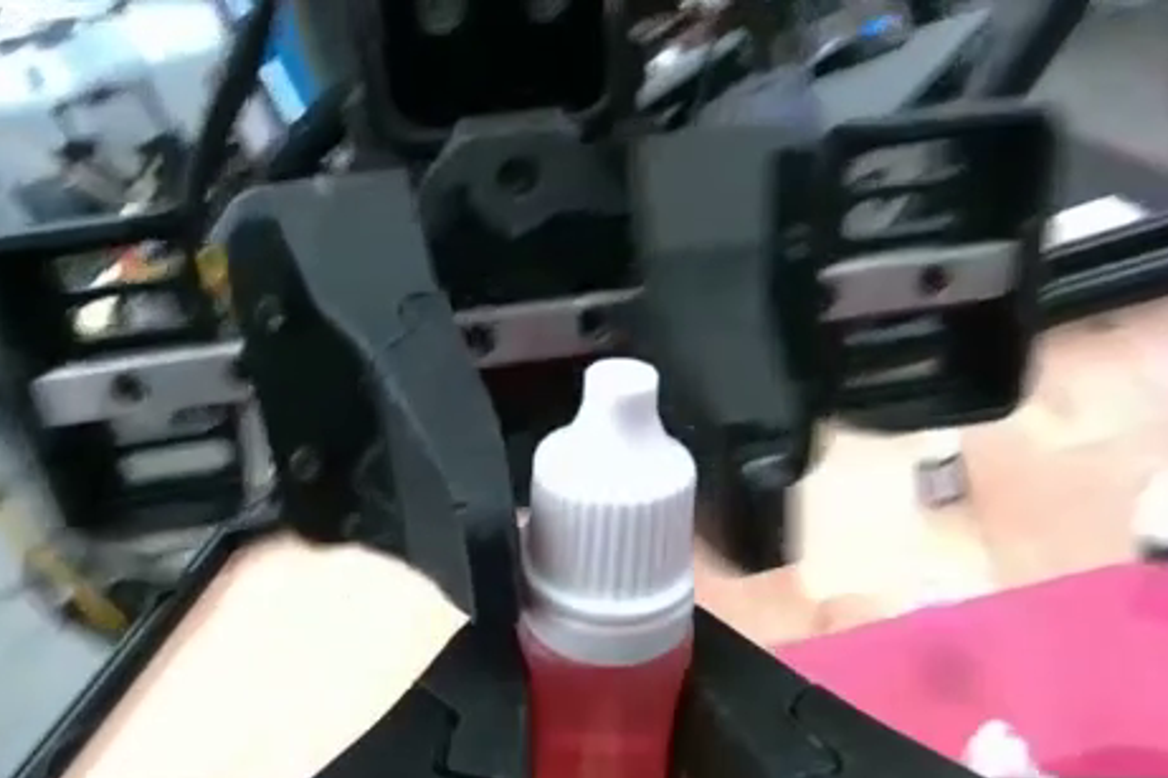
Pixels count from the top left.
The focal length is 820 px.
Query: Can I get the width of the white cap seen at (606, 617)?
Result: 1.5 cm.
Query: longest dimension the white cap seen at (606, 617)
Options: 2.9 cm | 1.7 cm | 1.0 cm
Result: 2.9 cm
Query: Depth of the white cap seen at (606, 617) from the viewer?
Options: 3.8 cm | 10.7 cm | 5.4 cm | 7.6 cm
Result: 7.6 cm
